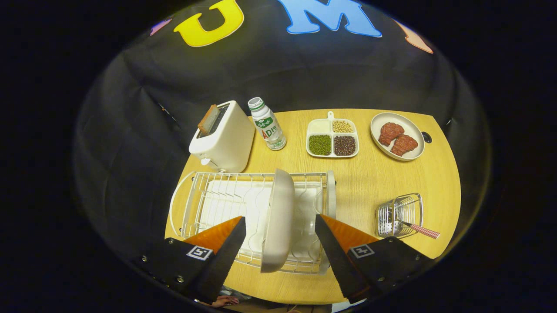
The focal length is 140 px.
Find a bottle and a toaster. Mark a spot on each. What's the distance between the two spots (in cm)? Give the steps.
Bottle: pixel (266, 123), depth: about 34.6 cm
Toaster: pixel (223, 136), depth: about 32.8 cm
Offset across the image: about 11.4 cm
Depth offset = 34.6 - 32.8 = 1.8 cm
Total distance = sqrt(offset across the image^2 + depth offset^2) = sqrt(11.4^2 + 1.8^2) = 11.5 cm
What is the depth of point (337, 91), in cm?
47.4
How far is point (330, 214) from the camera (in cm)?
19.2
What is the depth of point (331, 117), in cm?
45.8
